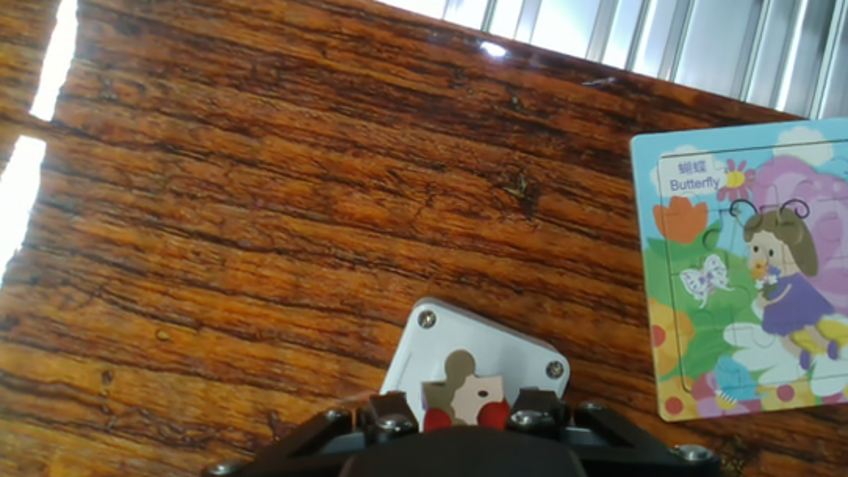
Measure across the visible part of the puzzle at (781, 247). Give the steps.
Physical size ≈ 14.7 cm
Opposite edges: (769, 126), (799, 408)
Size in the image = sqrt((799 - 769)^2 + (408 - 126)^2) = 284 px
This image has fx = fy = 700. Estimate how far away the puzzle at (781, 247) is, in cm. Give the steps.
Distance from the camera = focal length * physical size / size in the image = 700 * 14.7 / 284 = 36.2 cm
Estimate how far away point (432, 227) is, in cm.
36.5
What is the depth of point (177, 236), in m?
0.357
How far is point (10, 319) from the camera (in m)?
0.350
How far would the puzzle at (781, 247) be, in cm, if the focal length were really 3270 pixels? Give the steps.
Distance from the camera = focal length * physical size / size in the image = 3270 * 14.7 / 284 = 169.3 cm
